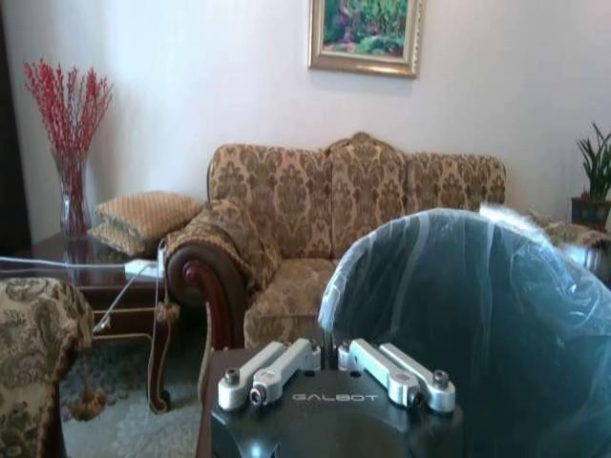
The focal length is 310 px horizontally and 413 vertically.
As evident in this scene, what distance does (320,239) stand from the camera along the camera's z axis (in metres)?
1.940

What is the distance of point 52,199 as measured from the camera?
76.22 inches

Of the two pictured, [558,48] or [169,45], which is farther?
[558,48]

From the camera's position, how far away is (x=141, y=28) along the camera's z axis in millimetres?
1908

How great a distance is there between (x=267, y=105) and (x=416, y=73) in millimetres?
1118

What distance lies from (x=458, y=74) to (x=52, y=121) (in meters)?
2.664

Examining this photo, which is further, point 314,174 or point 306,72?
point 306,72

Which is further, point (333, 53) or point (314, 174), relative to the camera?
point (333, 53)

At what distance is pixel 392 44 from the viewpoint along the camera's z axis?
7.300 ft

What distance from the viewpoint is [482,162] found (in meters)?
2.172

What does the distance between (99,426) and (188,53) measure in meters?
1.628

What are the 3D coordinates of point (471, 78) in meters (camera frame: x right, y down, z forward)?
(1.254, -0.873, 2.373)

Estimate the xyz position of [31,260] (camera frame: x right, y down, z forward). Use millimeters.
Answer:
(-1331, 110, 1485)

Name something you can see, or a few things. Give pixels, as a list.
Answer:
- bag-covered bin wall [477, 316]

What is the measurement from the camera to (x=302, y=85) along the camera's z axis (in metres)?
2.148

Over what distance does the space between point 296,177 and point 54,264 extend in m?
1.261

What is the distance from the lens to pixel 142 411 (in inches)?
55.71

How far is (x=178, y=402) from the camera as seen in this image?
4.758 feet
